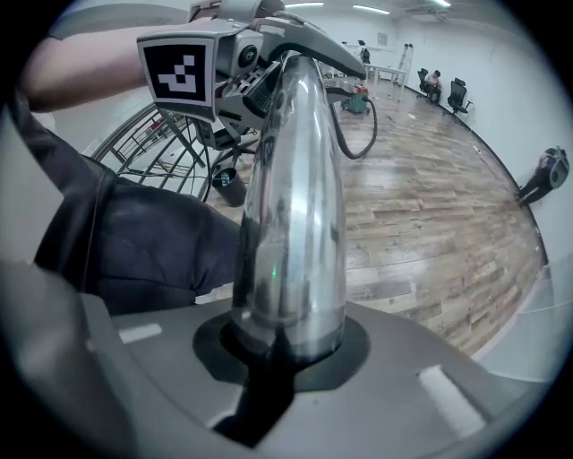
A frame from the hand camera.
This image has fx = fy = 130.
Measure how much further back the spot at pixel (389, 151) is relative to the spot at pixel (376, 249). (in cm) No need to be exact. Say it as you would aloud.
Thirty-nine centimetres

Measure how much further back the spot at pixel (354, 120) is relative to the spot at pixel (226, 183). (in cm) No need to be exact. Say it as you would aloud.
Fifty centimetres

Measure how much further back the spot at pixel (350, 121) is relative to the spot at pixel (240, 212). (in cm) No need to be exact. Say it as you would aloud.
Forty-three centimetres

Work out how far the spot at pixel (241, 204) is from the camera's viewpoint. (in cm) No need to be exact. Say it as you would aloud.
One hundred twelve centimetres

Distance, the spot at pixel (376, 249) to the spot at pixel (354, 120) in cm? No need to be exact. Say it as you would aloud.
One hundred eighty-four centimetres

